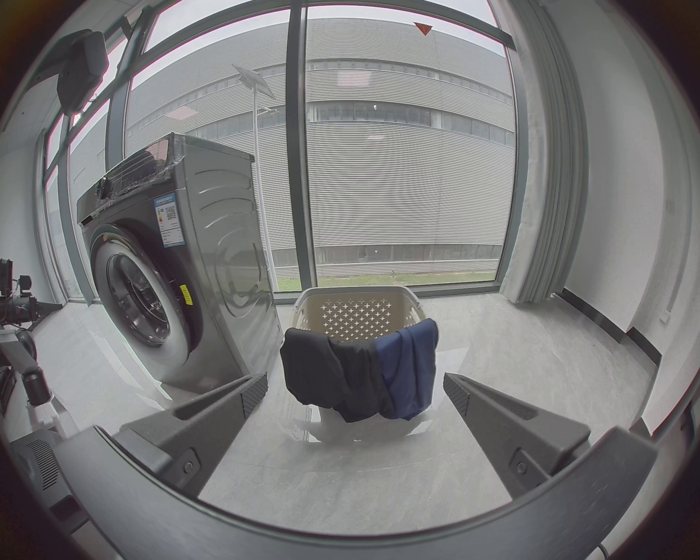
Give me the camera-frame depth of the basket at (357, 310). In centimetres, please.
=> 69.5 centimetres
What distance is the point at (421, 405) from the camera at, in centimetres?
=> 47.4 centimetres
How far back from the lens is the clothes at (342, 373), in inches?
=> 16.7 inches
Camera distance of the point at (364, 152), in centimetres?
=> 92.0 centimetres
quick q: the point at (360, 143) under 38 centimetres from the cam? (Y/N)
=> N
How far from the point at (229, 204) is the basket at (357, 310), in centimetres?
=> 54.4 centimetres
